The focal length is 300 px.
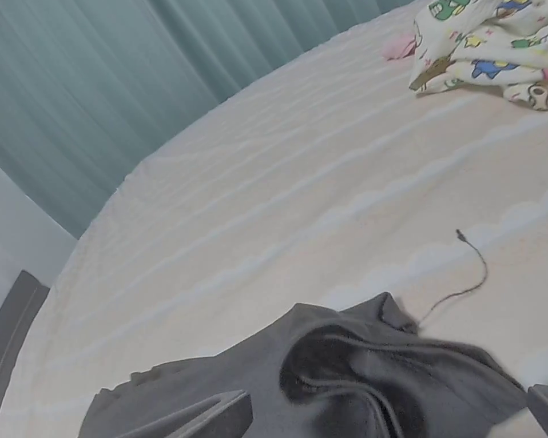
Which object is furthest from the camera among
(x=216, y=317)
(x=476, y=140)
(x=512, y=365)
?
(x=216, y=317)

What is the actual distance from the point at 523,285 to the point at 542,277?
0.010 m

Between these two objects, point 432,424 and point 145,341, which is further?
point 145,341

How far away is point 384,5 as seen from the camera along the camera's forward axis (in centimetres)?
118.4

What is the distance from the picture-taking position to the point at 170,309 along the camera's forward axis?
0.957ft

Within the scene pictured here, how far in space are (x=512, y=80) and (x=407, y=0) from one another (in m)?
1.406

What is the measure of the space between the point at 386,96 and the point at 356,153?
0.396 ft

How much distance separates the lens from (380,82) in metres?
0.381

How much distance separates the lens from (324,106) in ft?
1.421

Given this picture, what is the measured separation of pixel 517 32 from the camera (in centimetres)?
19.3

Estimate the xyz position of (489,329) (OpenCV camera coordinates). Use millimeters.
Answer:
(91, 48, 99)

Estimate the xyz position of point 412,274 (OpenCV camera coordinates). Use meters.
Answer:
(0.073, 0.030, 0.145)

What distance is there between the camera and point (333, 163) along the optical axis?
28.5 centimetres

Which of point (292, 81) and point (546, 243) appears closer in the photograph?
point (546, 243)

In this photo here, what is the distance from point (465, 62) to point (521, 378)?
279 millimetres

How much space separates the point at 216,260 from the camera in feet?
0.969

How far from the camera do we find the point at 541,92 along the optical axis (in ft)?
0.506

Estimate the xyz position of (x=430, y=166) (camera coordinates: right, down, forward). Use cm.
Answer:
(11.2, -4.1, 19.6)

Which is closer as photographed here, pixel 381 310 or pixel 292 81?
pixel 381 310

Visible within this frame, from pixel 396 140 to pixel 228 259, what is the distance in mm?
188

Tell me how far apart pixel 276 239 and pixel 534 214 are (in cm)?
19.4

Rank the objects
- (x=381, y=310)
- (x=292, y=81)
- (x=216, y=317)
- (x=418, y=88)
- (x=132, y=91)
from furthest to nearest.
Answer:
(x=132, y=91), (x=292, y=81), (x=418, y=88), (x=216, y=317), (x=381, y=310)

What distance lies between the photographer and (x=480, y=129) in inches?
7.43
